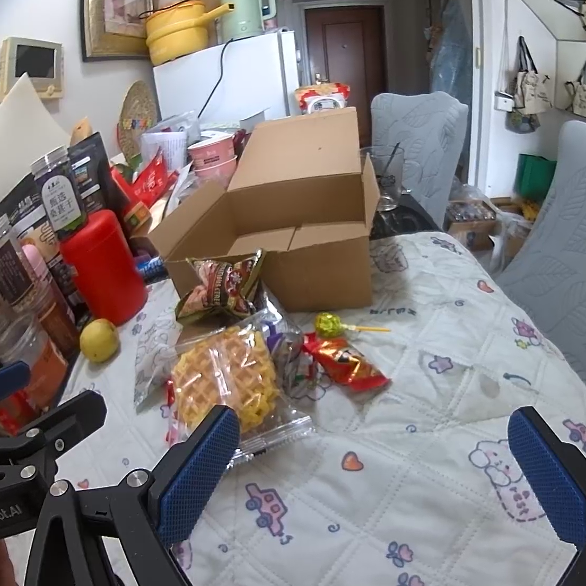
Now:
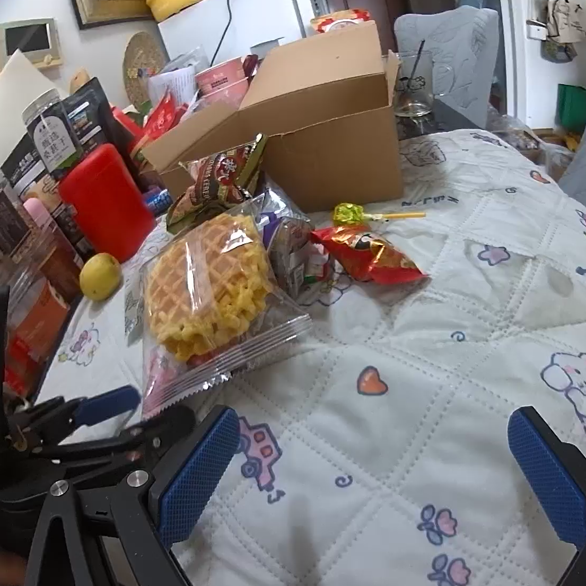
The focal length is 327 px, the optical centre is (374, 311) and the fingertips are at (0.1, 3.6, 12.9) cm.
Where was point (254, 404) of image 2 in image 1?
[262, 474]
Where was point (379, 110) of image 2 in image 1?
[359, 238]
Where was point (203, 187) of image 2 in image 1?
[215, 295]
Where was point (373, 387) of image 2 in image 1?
[352, 465]
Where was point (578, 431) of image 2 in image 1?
[492, 494]
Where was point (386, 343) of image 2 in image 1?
[361, 434]
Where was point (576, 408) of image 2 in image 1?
[492, 479]
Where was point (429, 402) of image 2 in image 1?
[392, 476]
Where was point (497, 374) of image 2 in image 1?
[438, 457]
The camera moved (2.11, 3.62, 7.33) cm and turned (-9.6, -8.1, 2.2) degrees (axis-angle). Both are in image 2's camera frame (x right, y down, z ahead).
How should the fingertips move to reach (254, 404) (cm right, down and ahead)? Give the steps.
Match in image 1: (262, 474)
Lens distortion: too large to triangulate
Depth by eye ~ 17.8 cm
Right of the camera ~ -7.1 cm
Down from the camera ~ 5.4 cm
From the fingertips = (right, down, depth) - fingertips = (-7.1, 5.4, 17.8) - (0.1, 3.6, 12.9) = (-7.2, 1.8, 4.9) cm
Would the fingertips close on that exact spot? no
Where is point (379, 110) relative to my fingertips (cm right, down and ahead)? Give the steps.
Match in image 1: (359, 238)
Lens distortion: too large to triangulate
Depth by eye ~ 22.3 cm
Right of the camera ~ 0.4 cm
Down from the camera ~ -15.8 cm
From the fingertips = (right, down, depth) - fingertips = (0.4, -15.8, 22.3) - (0.1, 3.6, 12.9) = (0.3, -19.4, 9.4) cm
Would the fingertips close on that exact spot? no
